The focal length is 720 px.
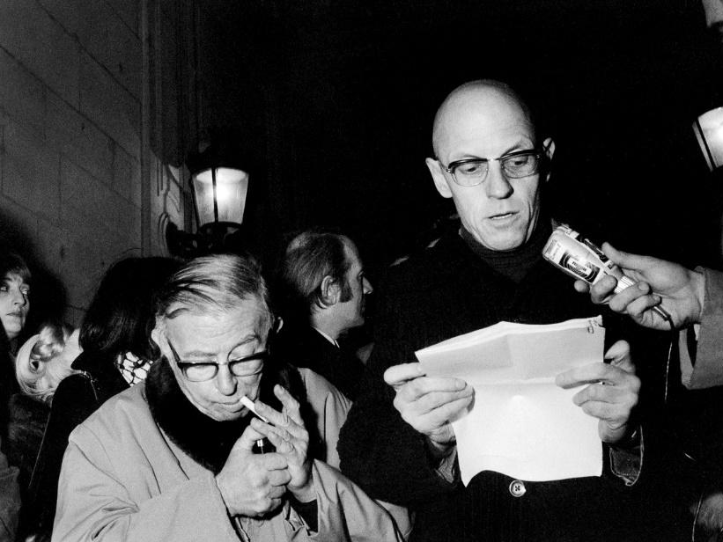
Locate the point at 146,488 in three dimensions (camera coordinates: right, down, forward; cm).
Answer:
(-61, 62, 205)

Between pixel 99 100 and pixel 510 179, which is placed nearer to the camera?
pixel 510 179

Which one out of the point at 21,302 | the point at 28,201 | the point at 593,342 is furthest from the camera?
the point at 28,201

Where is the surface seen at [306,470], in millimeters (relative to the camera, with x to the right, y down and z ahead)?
(-155, 566, 2037)

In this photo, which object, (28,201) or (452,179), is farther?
(28,201)

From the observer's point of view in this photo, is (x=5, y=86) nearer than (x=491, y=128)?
No

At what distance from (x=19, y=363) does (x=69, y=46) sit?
1.93 meters

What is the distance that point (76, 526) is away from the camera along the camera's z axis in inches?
76.7

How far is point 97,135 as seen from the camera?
404 cm

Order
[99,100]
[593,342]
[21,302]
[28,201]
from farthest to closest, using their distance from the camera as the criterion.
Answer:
1. [99,100]
2. [28,201]
3. [21,302]
4. [593,342]

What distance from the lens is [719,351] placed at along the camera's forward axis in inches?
66.8

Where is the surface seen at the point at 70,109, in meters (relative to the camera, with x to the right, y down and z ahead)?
(-1.48, -0.82, 3.66)

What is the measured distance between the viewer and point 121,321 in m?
2.77

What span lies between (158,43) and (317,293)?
2908 mm

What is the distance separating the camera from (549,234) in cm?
190

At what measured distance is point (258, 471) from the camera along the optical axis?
1943mm

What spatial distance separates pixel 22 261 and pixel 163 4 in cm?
362

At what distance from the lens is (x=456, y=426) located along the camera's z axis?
5.22ft

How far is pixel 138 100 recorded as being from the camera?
4.90m

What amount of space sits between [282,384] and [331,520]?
19.5 inches

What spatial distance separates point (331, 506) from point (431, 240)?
7.94 feet

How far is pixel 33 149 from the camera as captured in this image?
10.5ft

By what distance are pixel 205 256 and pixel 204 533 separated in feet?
2.92
